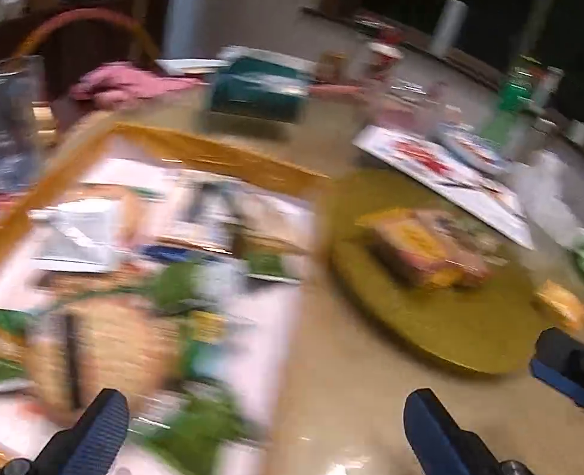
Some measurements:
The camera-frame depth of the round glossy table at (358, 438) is 24 centimetres.
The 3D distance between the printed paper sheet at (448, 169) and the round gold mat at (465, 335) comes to 36 centimetres.
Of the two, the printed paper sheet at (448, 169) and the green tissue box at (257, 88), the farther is the printed paper sheet.
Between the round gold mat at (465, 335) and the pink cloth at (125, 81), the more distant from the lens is the pink cloth.
